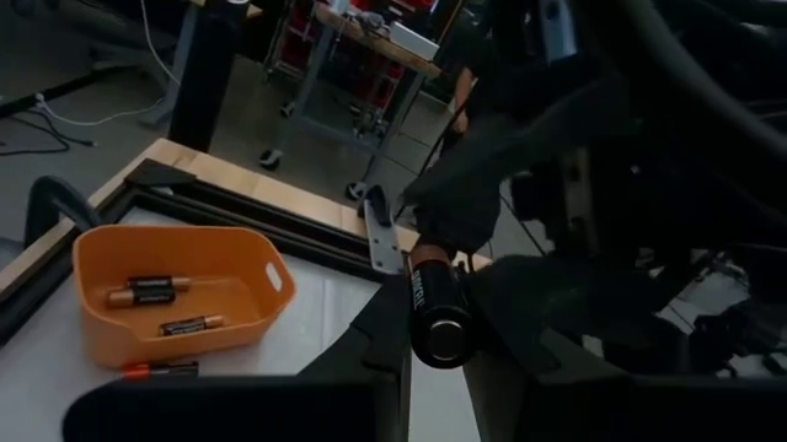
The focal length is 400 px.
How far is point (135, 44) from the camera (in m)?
2.69
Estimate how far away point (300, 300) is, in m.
0.43
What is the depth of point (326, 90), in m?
3.16
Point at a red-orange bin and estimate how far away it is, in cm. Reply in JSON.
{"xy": [247, 260], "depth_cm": 38.9}
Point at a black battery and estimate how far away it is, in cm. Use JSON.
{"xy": [442, 322], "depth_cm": 8.0}
